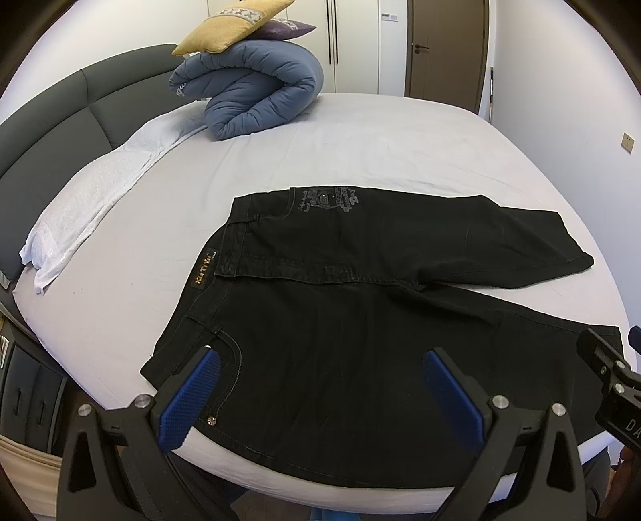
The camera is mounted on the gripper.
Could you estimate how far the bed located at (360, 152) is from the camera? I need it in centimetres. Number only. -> 57.3
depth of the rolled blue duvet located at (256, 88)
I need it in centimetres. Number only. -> 70.0
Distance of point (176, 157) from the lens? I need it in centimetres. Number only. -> 71.6
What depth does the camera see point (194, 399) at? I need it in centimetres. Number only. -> 8.4
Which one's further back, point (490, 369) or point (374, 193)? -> point (374, 193)
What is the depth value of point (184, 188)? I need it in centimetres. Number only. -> 54.2
